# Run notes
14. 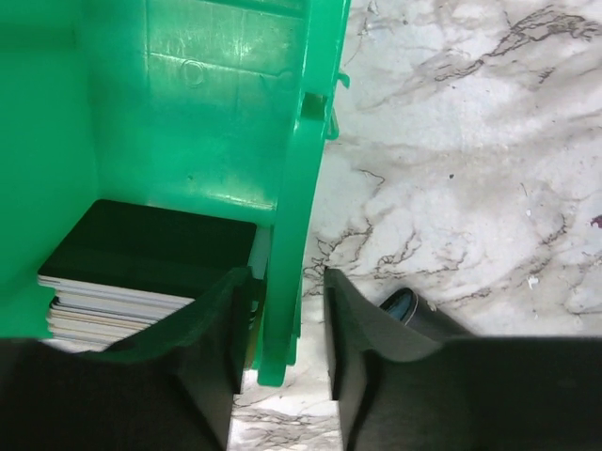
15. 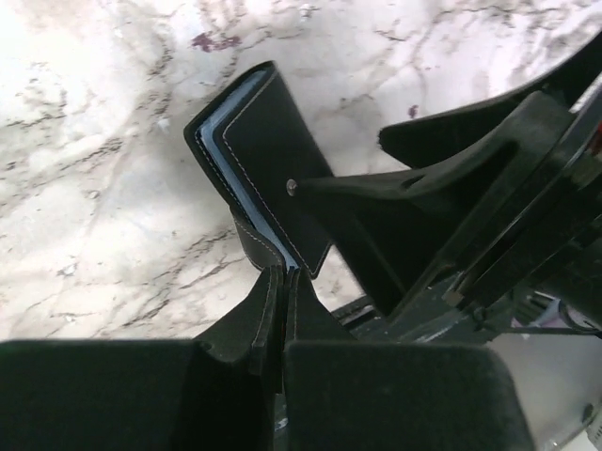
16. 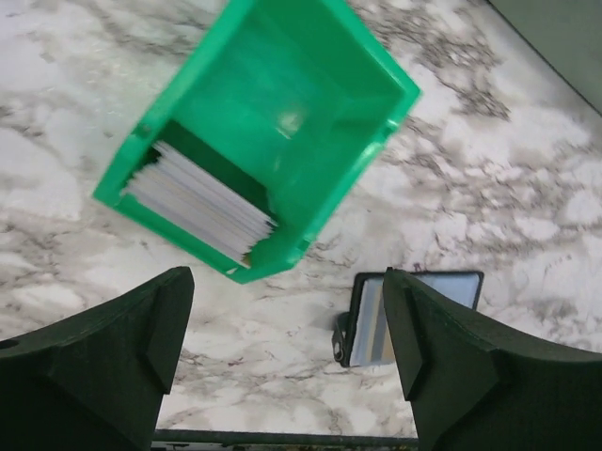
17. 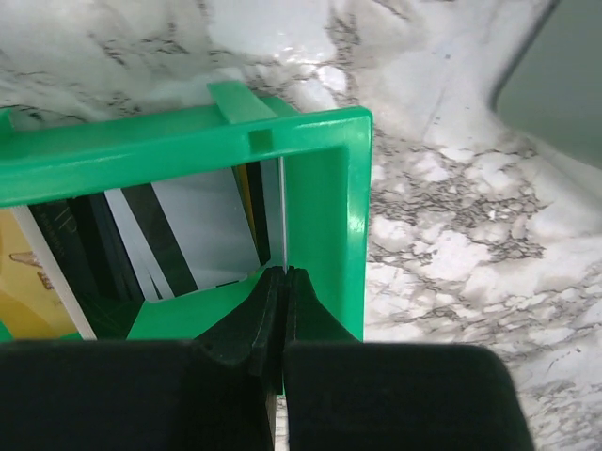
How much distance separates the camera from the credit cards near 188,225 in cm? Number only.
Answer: 17.4
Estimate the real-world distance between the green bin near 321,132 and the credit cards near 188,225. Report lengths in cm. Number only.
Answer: 9.5
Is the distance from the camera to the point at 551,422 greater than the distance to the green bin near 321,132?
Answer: yes
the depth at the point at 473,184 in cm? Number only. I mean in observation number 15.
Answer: 10.1
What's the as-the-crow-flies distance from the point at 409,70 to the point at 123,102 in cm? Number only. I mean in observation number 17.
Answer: 13.9
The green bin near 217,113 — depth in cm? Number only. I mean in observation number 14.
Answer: 17.4
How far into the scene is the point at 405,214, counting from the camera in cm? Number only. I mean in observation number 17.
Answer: 24.0
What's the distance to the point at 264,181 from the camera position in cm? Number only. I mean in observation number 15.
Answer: 18.3
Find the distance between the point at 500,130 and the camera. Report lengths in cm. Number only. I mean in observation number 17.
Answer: 23.1
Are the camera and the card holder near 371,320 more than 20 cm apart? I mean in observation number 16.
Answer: yes
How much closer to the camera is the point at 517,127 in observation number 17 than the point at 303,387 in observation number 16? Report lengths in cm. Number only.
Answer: 16.7
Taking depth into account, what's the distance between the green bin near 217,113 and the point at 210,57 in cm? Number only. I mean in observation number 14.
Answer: 2.4
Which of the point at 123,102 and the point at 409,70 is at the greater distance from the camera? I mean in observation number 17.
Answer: point at 409,70
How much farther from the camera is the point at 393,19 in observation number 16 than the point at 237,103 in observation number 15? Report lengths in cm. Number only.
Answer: 12.4
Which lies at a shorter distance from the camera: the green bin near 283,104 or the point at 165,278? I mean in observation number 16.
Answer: point at 165,278
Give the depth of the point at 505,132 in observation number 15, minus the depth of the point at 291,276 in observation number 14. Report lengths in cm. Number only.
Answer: -3.5
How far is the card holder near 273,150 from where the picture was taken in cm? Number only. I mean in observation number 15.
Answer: 18.7
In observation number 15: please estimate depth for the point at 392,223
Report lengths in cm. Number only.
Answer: 14.0
